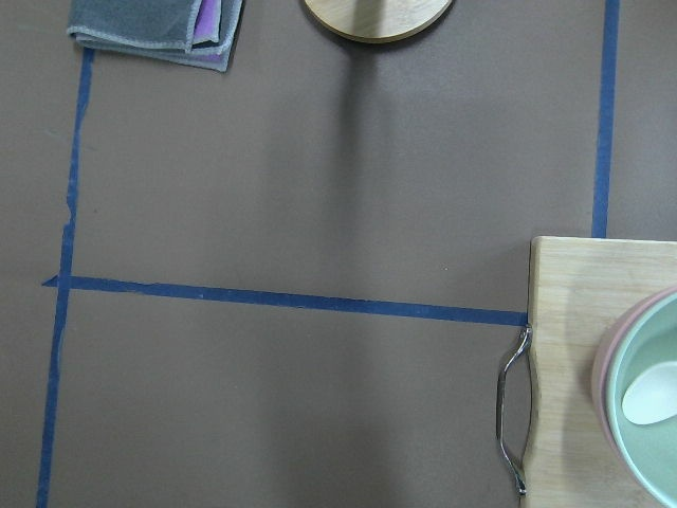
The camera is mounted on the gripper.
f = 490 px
Input: Does the gap between the lens and point x=493, y=437 exceed 16 centimetres?
Output: yes
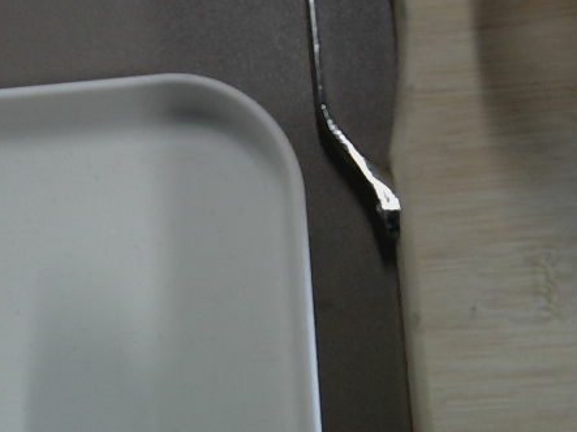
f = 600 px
Input: Does the gap between the lens and point x=395, y=258 exceed 24 centimetres?
Output: no
